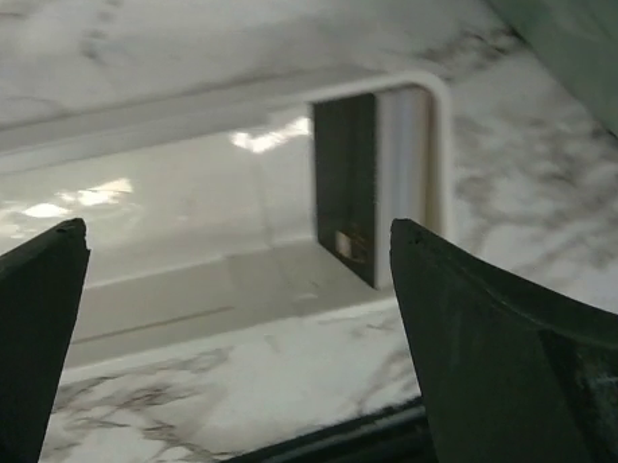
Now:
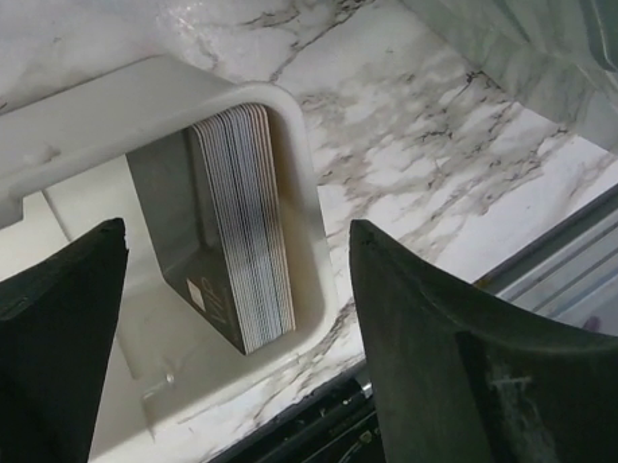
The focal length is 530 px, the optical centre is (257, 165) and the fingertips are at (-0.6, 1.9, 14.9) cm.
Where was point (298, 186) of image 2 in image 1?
[441, 167]
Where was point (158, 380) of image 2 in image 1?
[304, 293]
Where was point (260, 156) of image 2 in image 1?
[416, 134]
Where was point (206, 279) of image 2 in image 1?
[357, 226]
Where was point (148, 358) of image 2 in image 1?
[299, 280]
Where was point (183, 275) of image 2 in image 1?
[333, 231]
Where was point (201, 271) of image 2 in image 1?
[353, 221]
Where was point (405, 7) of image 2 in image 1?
[541, 63]
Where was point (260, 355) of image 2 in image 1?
[386, 291]
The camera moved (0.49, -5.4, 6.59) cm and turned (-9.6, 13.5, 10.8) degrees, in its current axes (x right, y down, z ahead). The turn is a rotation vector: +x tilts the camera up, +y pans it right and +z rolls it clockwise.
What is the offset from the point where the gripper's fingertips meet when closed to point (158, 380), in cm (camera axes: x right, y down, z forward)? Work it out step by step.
Same point in image 1: (304, 293)
Lens distortion: small
With the camera's turn undone = (304, 293) rotated by (9.6, -13.5, -10.8) degrees = (194, 203)
Disparity in y = 203 - 380 = -177 px
Pixels from centre = 203 - 165 = 38 px
Depth = (focal length · move down - pixels from centre · move ahead) / disparity = (530 · (-5.4) - 38 · 6.59) / (-177) = (-2862 - 250.42) / (-177) = -3112.42 / (-177) = 17.6 cm
Right of the camera = (x - centre x) · depth / focal length = (158 - 257) · 17.6 / 530 = -3.3 cm
Down from the camera = (y - centre y) · depth / focal length = (380 - 165) · 17.6 / 530 = 7.1 cm
Offset = (right, down, depth) - fingertips = (-3.3, 7.1, 17.6) - (-0.6, 1.9, 14.9) = (-2.7, 5.2, 2.7) cm
Between the fingers? no
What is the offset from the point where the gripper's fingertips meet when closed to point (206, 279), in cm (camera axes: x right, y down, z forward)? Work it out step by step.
Same point in image 1: (357, 226)
Lens distortion: small
With the camera's turn undone = (357, 226) rotated by (9.6, -13.5, -10.8) degrees = (232, 129)
Disparity in y = 129 - 279 = -150 px
Pixels from centre = 129 - 165 = -36 px
Depth = (focal length · move down - pixels from centre · move ahead) / disparity = (530 · (-5.4) - (-36) · 6.59) / (-150) = (-2862 - (-237.24)) / (-150) = -2624.76 / (-150) = 17.5 cm
Right of the camera = (x - centre x) · depth / focal length = (206 - 257) · 17.5 / 530 = -1.7 cm
Down from the camera = (y - centre y) · depth / focal length = (279 - 165) · 17.5 / 530 = 3.8 cm
Offset = (right, down, depth) - fingertips = (-1.7, 3.8, 17.5) - (-0.6, 1.9, 14.9) = (-1.1, 1.9, 2.6) cm
Between the fingers? no
